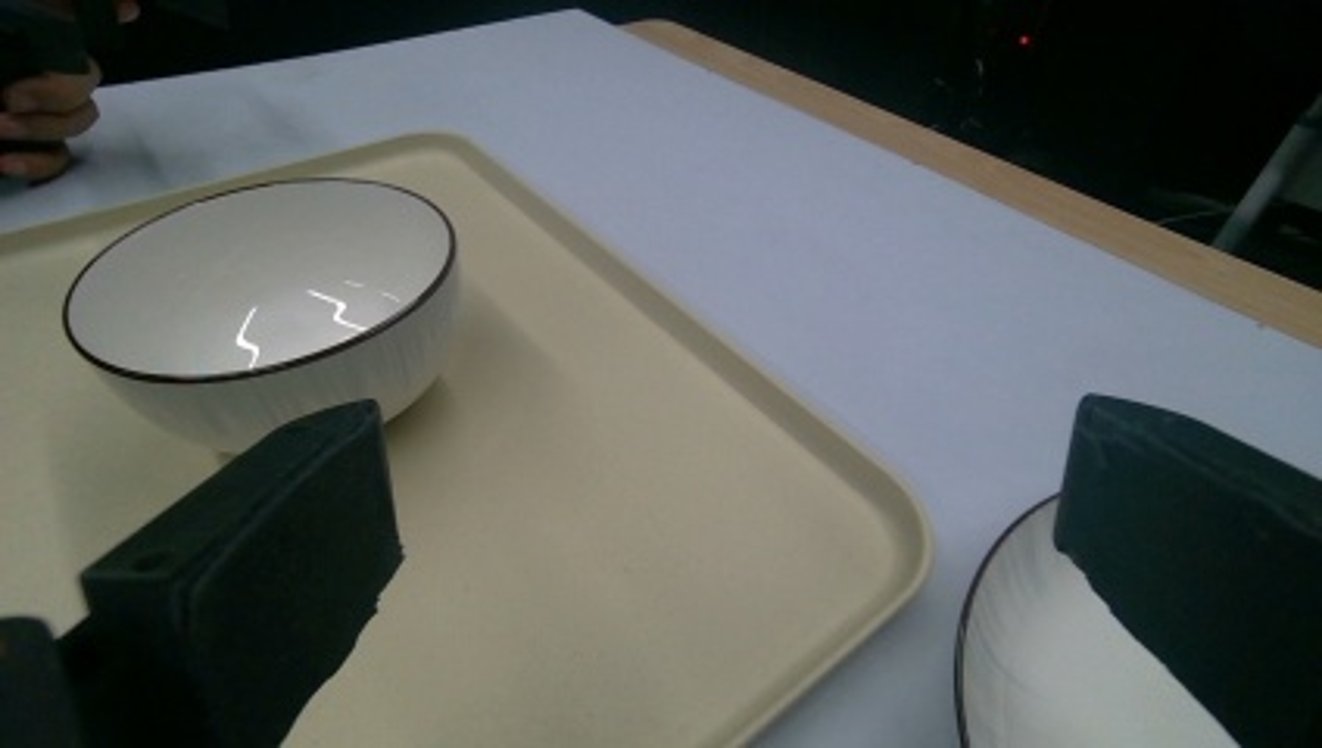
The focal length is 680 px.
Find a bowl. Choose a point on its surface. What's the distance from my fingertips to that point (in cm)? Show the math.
Where the fingertips would meet: pixel (713, 413), depth ≈ 11.2 cm
Bowl: pixel (266, 294), depth ≈ 25.4 cm
Forward = object depth − fingertip depth = 25.4 − 11.2 = 14.2 cm
Right of the fingertips ≈ -15.7 cm
Down from the fingertips ≈ -3.6 cm
Total distance = √(forward² + right² + down²) = √(14.2² + (-15.7)² + (-3.6)²) = 21.5 cm
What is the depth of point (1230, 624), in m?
0.066
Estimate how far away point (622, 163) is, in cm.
42.4
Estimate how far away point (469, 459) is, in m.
0.241
